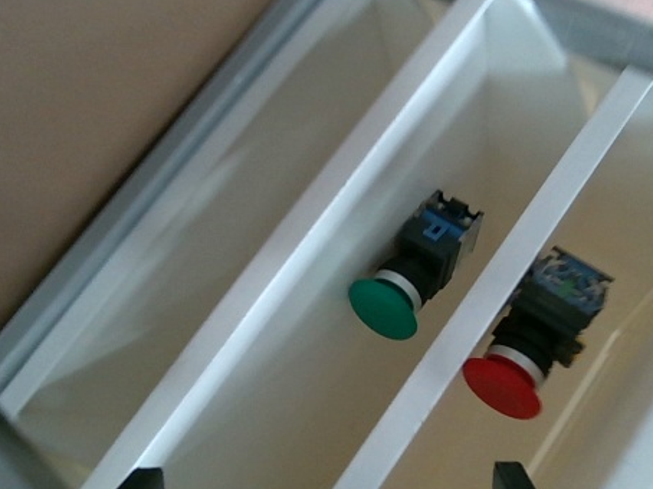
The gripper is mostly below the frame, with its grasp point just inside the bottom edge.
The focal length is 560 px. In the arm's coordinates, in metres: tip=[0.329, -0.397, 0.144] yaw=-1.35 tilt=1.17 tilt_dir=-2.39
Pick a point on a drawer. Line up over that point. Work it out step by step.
Drawer: at (478, 315)
Where the gripper would land: (200, 362)
Offset right in the image ≈ 0.068 m
Offset up in the image ≈ 0.007 m
Image right, in the arm's axes = (cos(yaw), sin(yaw)) = (cos(-1.35), sin(-1.35)) = (0.219, -0.976)
Image up, in the arm's axes = (-sin(yaw), cos(yaw)) = (0.976, 0.219)
Move = offset right × image right + offset up × image up = 0.068 × (0.219, -0.976) + 0.007 × (0.976, 0.219) = (0.022, -0.065) m
Goal = tip + move = (0.329, -0.397) + (0.022, -0.065) = (0.351, -0.462) m
Length of the move = √(0.022² + (-0.065)²) = 0.069 m
Lined up already (within 0.02 m)? 0.069 ≥ 0.02, so no
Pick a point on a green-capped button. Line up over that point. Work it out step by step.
Green-capped button: at (407, 279)
Where the gripper would land: (200, 362)
Offset right in the image ≈ 0.096 m
Offset up in the image ≈ -0.055 m (as if seen from straight overhead; perspective puts the point's pixel above the landing spot)
Image right, in the arm's axes = (cos(yaw), sin(yaw)) = (cos(-1.35), sin(-1.35)) = (0.219, -0.976)
Image up, in the arm's axes = (-sin(yaw), cos(yaw)) = (0.976, 0.219)
Move = offset right × image right + offset up × image up = 0.096 × (0.219, -0.976) + (-0.055) × (0.976, 0.219) = (-0.033, -0.106) m
Goal = tip + move = (0.329, -0.397) + (-0.033, -0.106) = (0.296, -0.503) m
Length of the move = √((-0.033)² + (-0.106)²) = 0.111 m
Lined up already (within 0.02 m)? 0.111 ≥ 0.02, so no
